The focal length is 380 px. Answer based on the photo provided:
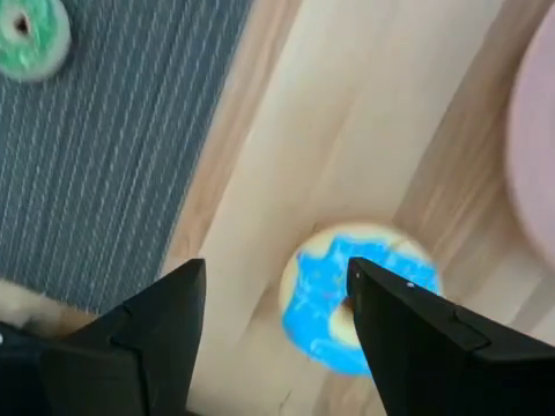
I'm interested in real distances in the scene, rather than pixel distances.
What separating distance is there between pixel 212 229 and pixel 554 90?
0.620 ft

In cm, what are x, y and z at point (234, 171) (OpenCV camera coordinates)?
(-2.5, -2.1, 21.1)

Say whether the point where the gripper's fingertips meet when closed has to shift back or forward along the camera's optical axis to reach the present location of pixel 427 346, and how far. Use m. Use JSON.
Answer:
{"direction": "back", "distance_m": 0.040}

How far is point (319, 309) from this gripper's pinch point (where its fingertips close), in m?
0.099

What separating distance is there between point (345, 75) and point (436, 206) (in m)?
0.087

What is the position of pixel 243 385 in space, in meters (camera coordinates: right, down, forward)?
(-0.023, 0.117, 0.244)

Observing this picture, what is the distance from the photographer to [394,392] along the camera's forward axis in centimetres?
8.3

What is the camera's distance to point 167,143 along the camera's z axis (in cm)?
20.8

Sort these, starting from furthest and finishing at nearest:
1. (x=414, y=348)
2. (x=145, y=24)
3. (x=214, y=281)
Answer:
(x=214, y=281)
(x=145, y=24)
(x=414, y=348)

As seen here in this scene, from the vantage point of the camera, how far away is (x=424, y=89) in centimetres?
20.0

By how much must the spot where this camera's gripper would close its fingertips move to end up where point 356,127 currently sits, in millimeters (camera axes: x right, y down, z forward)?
(41, -63, 95)

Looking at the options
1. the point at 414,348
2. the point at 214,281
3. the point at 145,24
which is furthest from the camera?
the point at 214,281

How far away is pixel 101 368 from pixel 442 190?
0.666ft

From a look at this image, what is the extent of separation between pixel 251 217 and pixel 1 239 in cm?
16.0

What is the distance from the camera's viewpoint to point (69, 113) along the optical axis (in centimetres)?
20.3

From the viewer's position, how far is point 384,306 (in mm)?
85

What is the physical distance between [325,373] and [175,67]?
0.670 feet

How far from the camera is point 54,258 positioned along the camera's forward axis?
8.83 inches

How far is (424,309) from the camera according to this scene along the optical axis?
0.075 m

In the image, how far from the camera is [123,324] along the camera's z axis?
6.5cm

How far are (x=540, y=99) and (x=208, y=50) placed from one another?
0.168m

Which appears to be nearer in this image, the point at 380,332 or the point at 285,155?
the point at 380,332

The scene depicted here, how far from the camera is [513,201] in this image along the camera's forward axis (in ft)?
0.662

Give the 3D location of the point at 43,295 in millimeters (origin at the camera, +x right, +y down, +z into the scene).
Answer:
(-153, 57, 231)

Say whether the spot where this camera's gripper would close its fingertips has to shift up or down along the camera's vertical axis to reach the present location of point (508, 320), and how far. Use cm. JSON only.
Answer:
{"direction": "down", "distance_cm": 4.6}

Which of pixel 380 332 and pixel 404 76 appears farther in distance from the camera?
pixel 404 76
